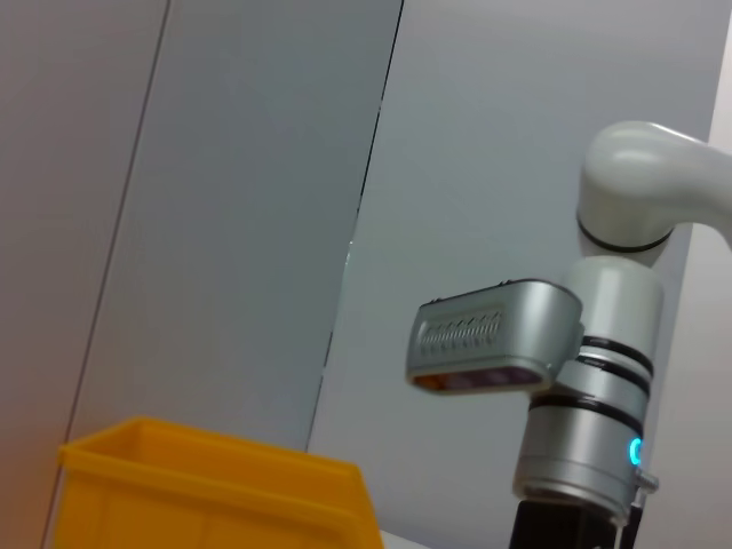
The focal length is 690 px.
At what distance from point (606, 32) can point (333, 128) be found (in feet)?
1.182

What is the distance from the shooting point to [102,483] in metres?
0.443

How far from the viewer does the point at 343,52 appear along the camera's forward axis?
0.797 m

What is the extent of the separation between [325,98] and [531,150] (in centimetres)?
27.1

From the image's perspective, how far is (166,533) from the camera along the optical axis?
42.5 cm

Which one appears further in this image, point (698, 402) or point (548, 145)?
point (698, 402)

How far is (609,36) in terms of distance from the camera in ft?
2.821

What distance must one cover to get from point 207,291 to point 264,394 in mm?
176

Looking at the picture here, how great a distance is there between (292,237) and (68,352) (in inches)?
12.16

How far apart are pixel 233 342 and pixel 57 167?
276mm

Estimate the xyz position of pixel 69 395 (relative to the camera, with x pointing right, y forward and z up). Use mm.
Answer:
(-211, 512, -86)

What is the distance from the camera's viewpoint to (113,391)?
21.77 inches

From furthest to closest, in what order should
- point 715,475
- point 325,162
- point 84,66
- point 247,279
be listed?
1. point 715,475
2. point 325,162
3. point 247,279
4. point 84,66

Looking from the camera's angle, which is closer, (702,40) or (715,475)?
(702,40)

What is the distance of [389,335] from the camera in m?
0.884

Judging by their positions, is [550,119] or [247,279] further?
[550,119]

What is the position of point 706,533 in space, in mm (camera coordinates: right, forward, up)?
(708, 1431, -522)

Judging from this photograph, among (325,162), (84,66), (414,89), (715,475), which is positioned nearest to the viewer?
(84,66)

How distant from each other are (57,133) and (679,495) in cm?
140.7

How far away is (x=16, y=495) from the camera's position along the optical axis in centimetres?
48.6

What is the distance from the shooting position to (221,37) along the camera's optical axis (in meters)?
0.596

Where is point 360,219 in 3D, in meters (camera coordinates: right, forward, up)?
(0.003, 0.909, 0.077)

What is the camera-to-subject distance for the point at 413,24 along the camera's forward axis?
92.2cm
